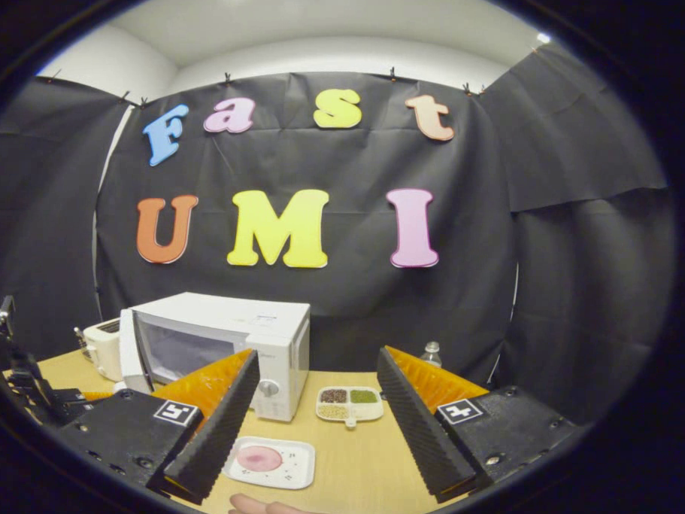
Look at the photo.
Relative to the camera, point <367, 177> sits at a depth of 746 mm.
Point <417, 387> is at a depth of 97 mm.
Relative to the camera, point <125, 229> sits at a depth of 619 mm.
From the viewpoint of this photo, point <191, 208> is 697 mm away.
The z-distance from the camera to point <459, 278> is 720 mm.
